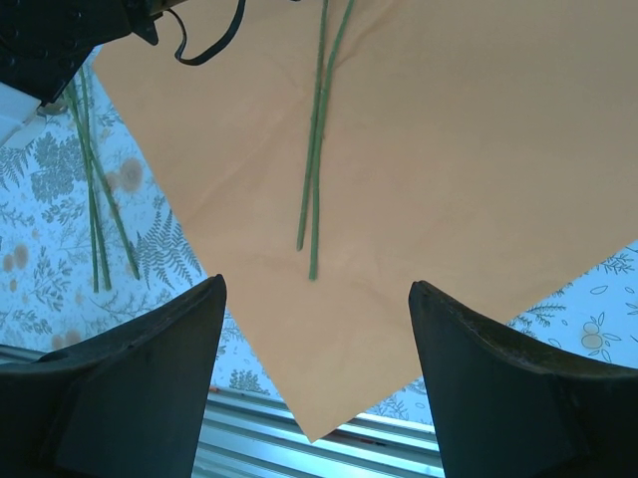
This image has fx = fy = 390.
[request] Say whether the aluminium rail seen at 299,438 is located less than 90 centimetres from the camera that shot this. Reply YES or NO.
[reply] YES.
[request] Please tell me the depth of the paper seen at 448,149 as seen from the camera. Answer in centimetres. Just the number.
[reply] 33.2
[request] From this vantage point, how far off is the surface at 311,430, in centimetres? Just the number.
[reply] 39.3
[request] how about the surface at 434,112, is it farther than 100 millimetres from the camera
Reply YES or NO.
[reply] YES.
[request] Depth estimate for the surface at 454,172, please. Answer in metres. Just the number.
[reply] 0.331
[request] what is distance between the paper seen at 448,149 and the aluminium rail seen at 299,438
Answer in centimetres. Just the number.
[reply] 32.0
